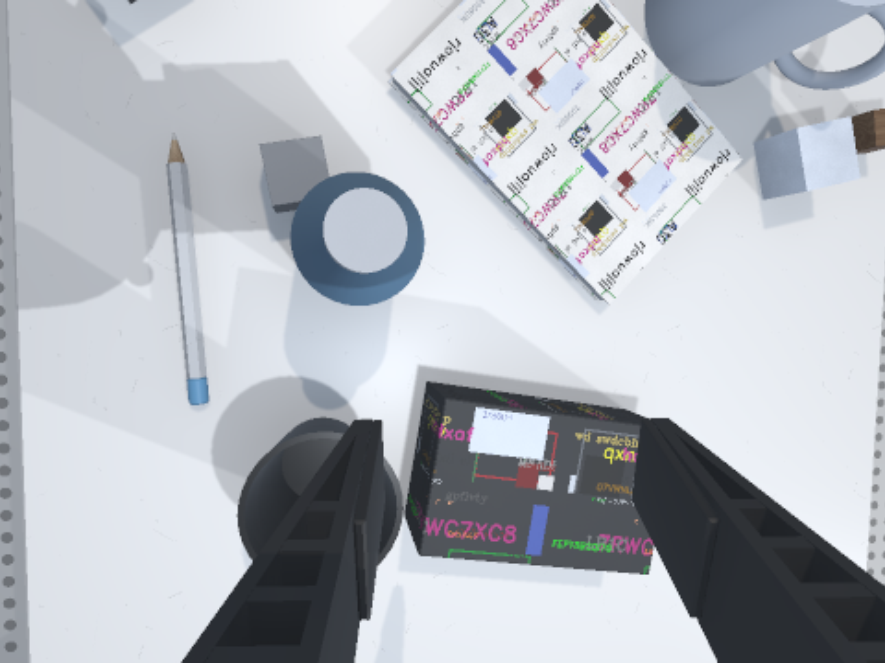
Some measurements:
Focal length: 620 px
| the book sideways correction (cm; use signs: + is right) | +6.4 |
| Image up/down needed from the gripper axis for the box @ 526,481 | down |
| remaining stroke from the fingertips to the block @ 880,129 (cm) | 29.4 |
| lateral and vertical gripper move to the cube @ 294,170 (cm; positive means right and down) | -8.6, -3.3 |
| alignment offset from the tool axis to the bottle (cm; count right and down as positive) | -4.2, -1.9 |
| three-part fingertip move to the cube @ 806,159 (cm; positive means right and down and forward) | +20.5, -3.4, +27.2 |
| sideways move to the block @ 880,129 (cm; positive means right) | +26.0 |
| fingertip plane to the bottle (cm) | 11.7 |
